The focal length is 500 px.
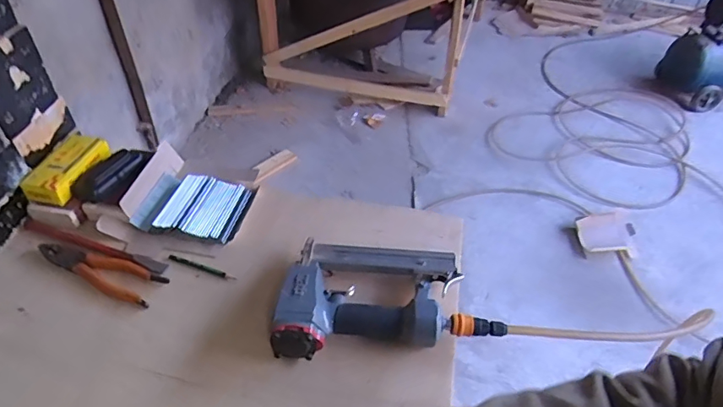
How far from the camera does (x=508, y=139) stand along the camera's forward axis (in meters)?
1.804

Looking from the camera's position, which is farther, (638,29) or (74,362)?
(638,29)

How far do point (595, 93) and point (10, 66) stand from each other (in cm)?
197.0

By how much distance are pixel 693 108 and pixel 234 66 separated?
1.838 m

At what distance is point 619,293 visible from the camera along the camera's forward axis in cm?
133.6

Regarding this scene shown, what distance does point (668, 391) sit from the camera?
14.00 inches

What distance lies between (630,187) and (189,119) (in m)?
1.560

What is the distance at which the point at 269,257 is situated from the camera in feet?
2.302

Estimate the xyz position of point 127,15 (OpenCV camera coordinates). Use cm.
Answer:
(-65.1, -52.2, 138.2)

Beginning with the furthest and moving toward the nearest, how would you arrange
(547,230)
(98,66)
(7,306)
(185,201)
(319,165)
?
1. (319,165)
2. (547,230)
3. (98,66)
4. (185,201)
5. (7,306)

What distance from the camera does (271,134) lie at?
1.808m

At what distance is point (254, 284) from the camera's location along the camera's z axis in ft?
2.206

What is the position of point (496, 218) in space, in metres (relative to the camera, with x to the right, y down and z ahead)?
(0.428, 0.047, 1.582)

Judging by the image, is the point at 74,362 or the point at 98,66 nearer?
the point at 74,362

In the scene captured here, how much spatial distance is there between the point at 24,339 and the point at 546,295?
1.188 meters

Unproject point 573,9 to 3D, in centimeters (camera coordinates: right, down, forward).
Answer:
(96.5, -88.0, 225.9)

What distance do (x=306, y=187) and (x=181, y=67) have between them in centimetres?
58.4

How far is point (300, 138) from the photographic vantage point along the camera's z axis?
6.016 ft

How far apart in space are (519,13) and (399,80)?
0.771m

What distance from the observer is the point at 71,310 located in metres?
0.624

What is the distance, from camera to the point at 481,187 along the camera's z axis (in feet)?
5.441

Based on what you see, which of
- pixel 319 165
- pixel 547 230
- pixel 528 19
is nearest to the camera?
pixel 547 230

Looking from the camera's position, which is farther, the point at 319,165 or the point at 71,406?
the point at 319,165
